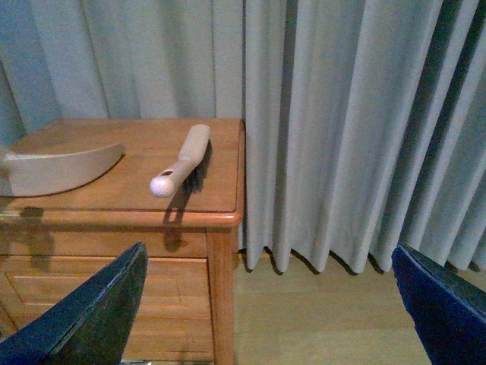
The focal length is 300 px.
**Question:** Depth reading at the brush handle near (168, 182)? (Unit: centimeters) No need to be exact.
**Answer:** 32

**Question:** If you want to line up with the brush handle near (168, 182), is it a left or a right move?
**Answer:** left

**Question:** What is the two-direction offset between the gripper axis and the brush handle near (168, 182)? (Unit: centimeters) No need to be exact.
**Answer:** 9 to the left / 9 down

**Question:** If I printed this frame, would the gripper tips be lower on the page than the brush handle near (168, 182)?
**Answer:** yes

